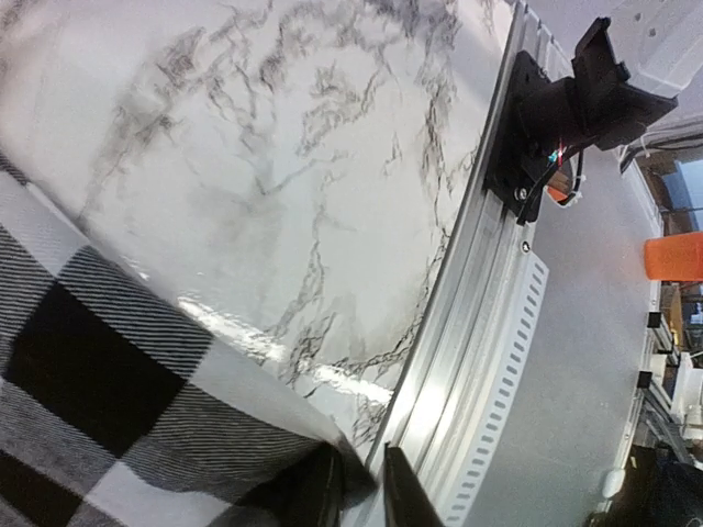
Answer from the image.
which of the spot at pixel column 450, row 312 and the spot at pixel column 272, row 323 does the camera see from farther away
The spot at pixel column 450, row 312.

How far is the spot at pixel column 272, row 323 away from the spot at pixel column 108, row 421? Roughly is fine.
Approx. 4 inches.

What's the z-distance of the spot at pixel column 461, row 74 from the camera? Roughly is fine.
Approx. 11 inches.

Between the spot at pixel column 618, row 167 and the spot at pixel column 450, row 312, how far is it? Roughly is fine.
Approx. 17 inches.

